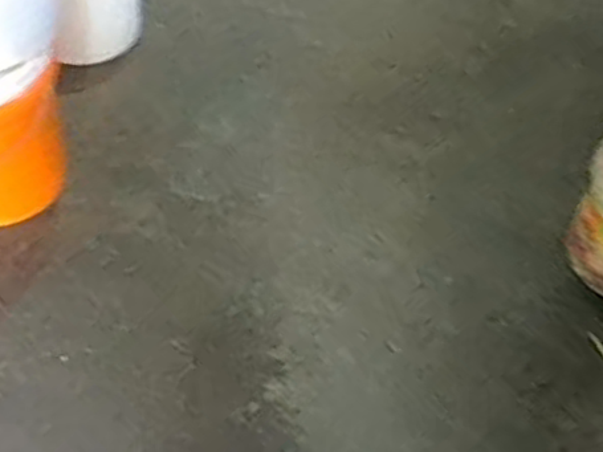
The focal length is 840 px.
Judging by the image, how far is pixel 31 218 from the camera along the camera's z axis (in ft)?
5.416

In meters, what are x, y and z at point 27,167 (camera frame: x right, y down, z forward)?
(-0.517, -0.110, 1.593)

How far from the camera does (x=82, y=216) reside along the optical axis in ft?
5.544

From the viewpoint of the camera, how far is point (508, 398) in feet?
5.024

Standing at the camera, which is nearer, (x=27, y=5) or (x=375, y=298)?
(x=27, y=5)

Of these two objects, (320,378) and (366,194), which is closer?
(320,378)

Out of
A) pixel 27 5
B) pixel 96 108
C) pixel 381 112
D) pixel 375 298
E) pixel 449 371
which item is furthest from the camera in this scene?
pixel 96 108

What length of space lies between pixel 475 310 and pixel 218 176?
0.593 meters

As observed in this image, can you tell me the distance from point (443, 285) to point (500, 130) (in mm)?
561

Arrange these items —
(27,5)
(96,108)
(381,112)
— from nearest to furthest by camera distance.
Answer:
(27,5), (381,112), (96,108)

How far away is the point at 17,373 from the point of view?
1495 mm

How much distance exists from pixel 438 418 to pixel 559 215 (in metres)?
0.639

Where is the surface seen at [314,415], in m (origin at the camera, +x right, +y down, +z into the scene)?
(0.024, 0.335, 1.503)

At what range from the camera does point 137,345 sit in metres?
1.539

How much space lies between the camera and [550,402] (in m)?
1.550

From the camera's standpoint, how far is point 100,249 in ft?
5.166

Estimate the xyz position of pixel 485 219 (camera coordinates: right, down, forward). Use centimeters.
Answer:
(39.3, -1.4, 180.0)

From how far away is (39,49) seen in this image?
144.6 cm

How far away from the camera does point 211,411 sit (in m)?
1.495

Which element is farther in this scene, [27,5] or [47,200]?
[47,200]

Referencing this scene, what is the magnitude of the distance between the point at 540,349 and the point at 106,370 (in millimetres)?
817

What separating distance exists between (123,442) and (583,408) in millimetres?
831

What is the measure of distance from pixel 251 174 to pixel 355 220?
0.792ft
